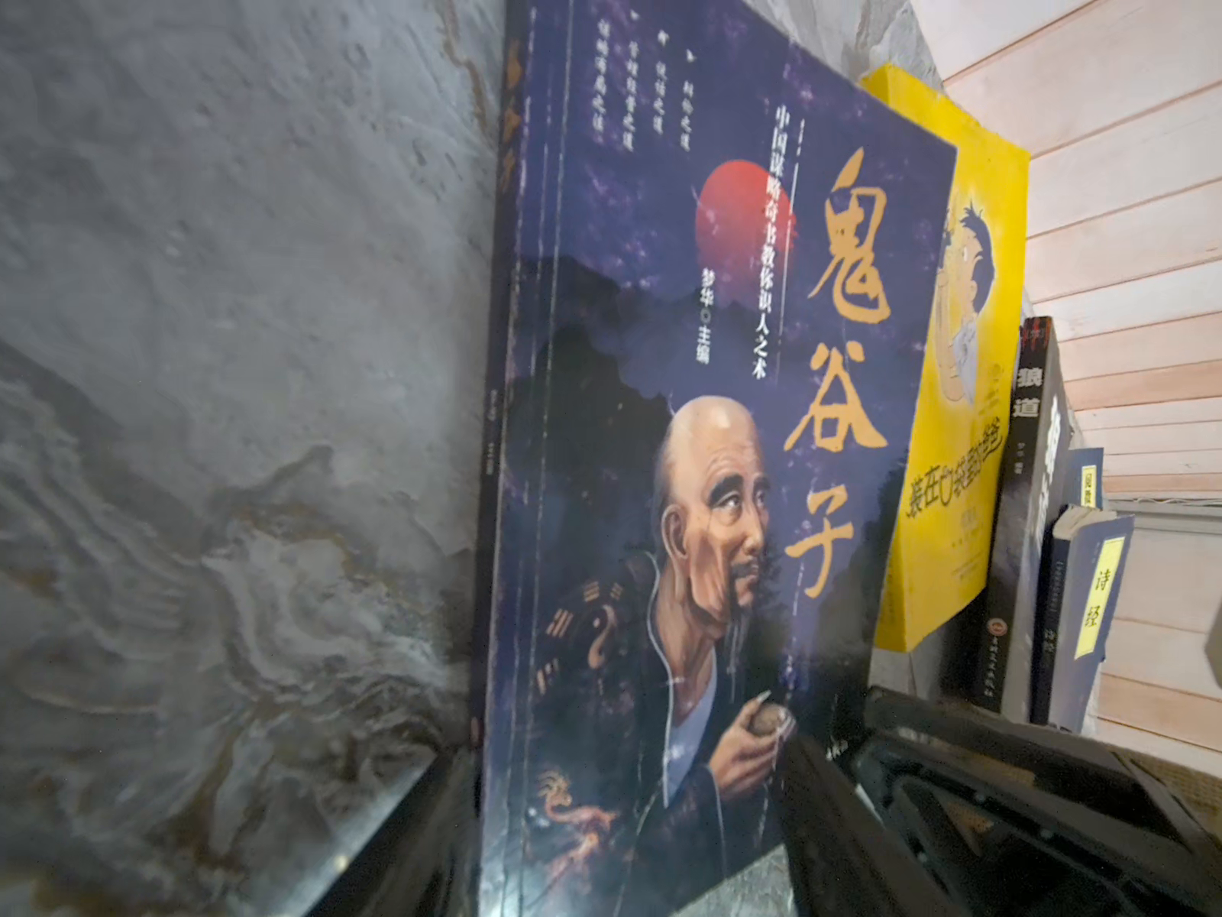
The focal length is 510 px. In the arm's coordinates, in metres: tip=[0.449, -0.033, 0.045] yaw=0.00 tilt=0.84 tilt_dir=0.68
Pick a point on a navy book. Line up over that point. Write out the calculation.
Navy book: at (1087, 552)
Spot straight below the gripper: (585, 732)
Offset right in the image ≈ 0.396 m
Offset up in the image ≈ 0.001 m
Image right, in the arm's axes = (cos(yaw), sin(yaw)) = (cos(0.00), sin(0.00)) = (1.000, 0.000)
Image up, in the arm's axes = (-sin(yaw), cos(yaw)) = (0.000, 1.000)
Move = offset right * image right + offset up * image up = 0.396 * (1.000, 0.000) + 0.001 * (0.000, 1.000) = (0.396, 0.001) m
Target = tip + move = (0.449, -0.033) + (0.396, 0.001) = (0.845, -0.032) m
Distance to move = sqrt(0.396^2 + 0.001^2) = 0.396 m
Lined up before moving (within 0.02 m)? 0.396 >= 0.02, so no
